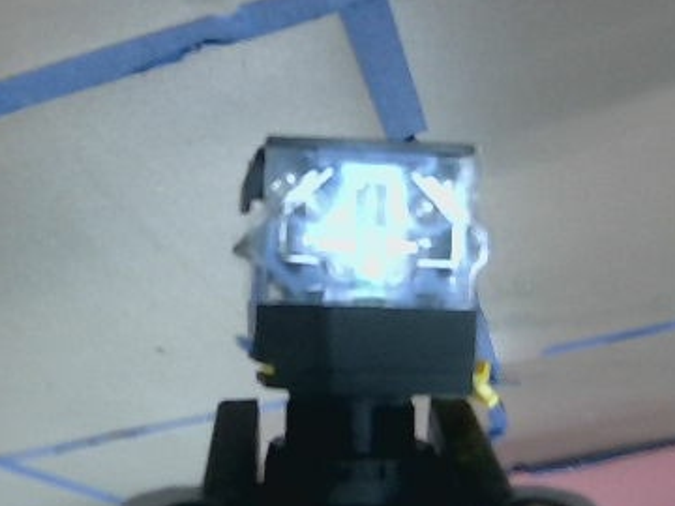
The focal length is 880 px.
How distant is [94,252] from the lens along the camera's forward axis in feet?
0.79

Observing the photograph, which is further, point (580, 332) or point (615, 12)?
point (580, 332)

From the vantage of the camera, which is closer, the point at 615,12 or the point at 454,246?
the point at 454,246

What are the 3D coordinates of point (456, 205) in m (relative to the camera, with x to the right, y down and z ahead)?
(0.017, -0.007, 0.129)

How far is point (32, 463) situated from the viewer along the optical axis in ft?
1.32

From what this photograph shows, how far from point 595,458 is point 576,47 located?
0.39m

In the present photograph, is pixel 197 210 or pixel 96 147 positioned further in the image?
pixel 197 210

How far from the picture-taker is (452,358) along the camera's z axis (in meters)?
0.13

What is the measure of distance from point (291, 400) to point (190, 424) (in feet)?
0.84

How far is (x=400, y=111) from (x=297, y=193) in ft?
0.27

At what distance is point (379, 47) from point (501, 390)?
0.24 metres

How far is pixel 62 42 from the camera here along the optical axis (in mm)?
167

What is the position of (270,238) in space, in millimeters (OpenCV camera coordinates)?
(-10, -2, 126)

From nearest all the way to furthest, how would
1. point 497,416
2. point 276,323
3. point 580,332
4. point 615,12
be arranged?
1. point 276,323
2. point 615,12
3. point 580,332
4. point 497,416

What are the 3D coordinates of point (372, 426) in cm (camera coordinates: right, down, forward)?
(0.5, 2.5, 13.0)

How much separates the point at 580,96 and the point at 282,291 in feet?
0.36

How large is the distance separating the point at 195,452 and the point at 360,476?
307 mm

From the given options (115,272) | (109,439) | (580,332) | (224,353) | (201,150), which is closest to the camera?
(201,150)

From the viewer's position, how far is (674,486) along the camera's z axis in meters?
0.54

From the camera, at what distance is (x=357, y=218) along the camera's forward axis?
0.416ft

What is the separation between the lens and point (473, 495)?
0.12 m

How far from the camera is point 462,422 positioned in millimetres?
144

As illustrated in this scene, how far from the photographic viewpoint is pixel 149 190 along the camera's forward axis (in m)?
0.22
